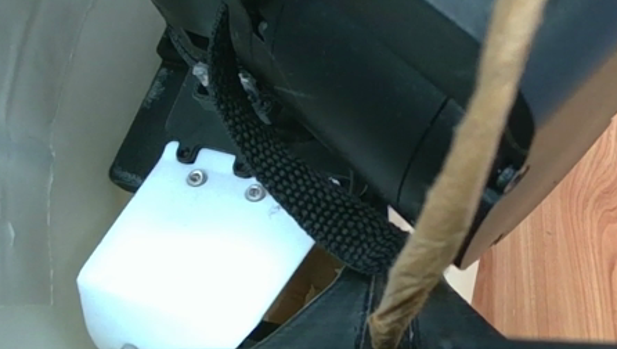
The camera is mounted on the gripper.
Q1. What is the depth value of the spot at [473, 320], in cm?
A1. about 9.0 centimetres

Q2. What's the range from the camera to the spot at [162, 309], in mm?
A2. about 163 millimetres

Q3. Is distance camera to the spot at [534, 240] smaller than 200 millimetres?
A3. no

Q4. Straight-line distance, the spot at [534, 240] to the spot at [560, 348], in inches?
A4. about 14.8 inches

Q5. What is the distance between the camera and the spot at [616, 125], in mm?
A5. about 390 millimetres

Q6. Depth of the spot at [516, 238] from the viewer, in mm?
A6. about 381 millimetres

